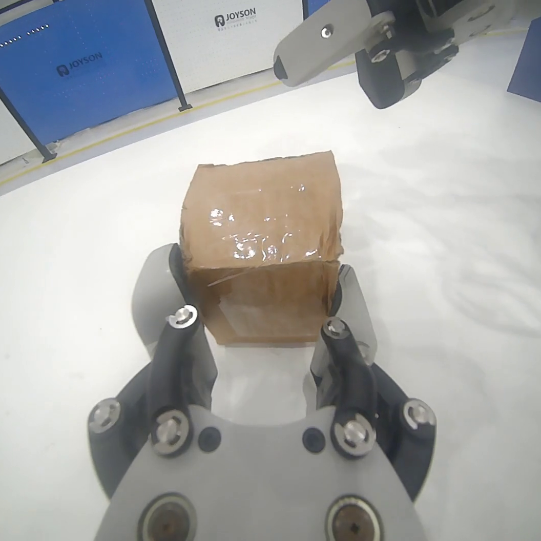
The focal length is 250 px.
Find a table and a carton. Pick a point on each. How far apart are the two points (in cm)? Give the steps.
Table: pixel (459, 256), depth ≈ 17.4 cm
Carton: pixel (262, 225), depth ≈ 10.6 cm
Gap across the image ≈ 14.3 cm
Depth gap = 17.4 - 10.6 = 6.8 cm
Total distance = √(gap across the image² + depth gap²) = √(14.3² + 6.8²) = 15.8 cm
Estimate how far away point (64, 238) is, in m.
0.275
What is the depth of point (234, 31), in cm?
223.3
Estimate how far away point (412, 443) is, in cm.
6.4
